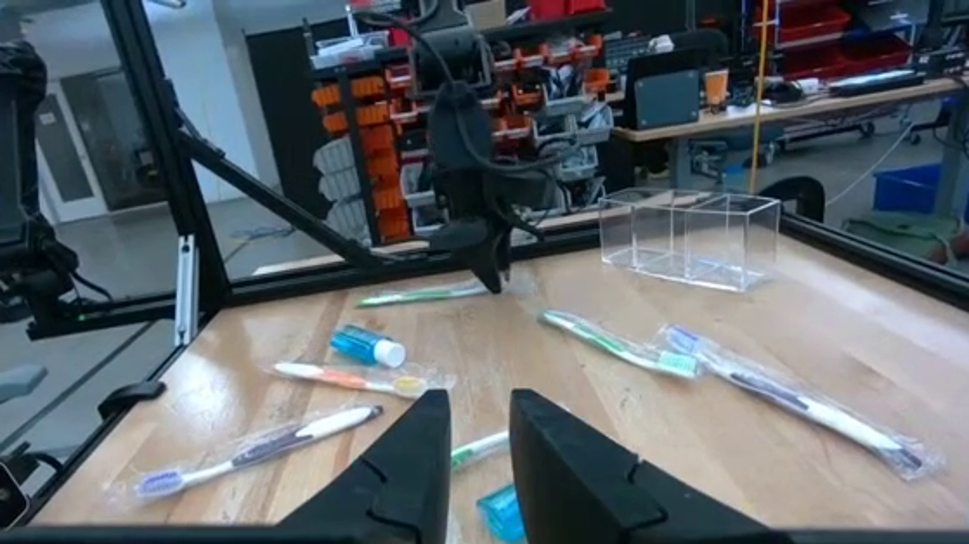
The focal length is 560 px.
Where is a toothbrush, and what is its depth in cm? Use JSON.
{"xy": [165, 482], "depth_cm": 39.7}
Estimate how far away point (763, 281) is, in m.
0.553
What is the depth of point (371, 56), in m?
2.505
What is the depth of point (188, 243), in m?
0.719
